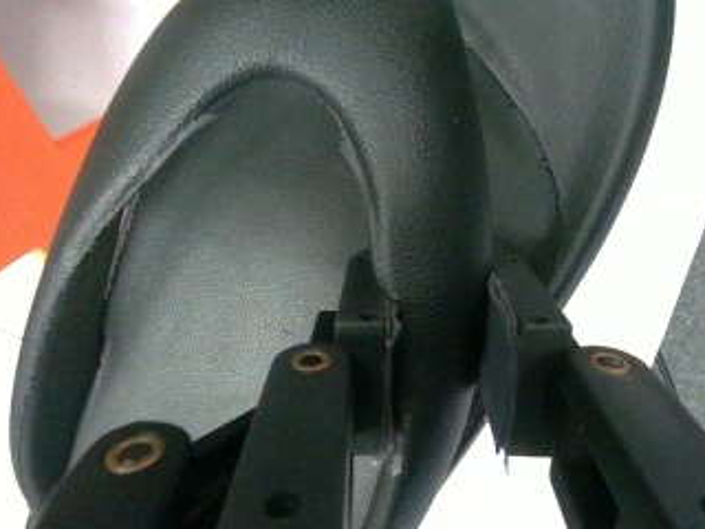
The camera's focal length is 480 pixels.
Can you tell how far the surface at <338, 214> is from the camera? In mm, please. Around 125 millimeters.
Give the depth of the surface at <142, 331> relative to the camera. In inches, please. I'd say 6.4 inches.
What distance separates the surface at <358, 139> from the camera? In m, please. Roughly 0.085 meters.
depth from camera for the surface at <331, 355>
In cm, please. The surface at <331, 355> sits about 7.5 centimeters away.
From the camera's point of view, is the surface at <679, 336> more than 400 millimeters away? Yes.
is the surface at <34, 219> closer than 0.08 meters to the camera No.
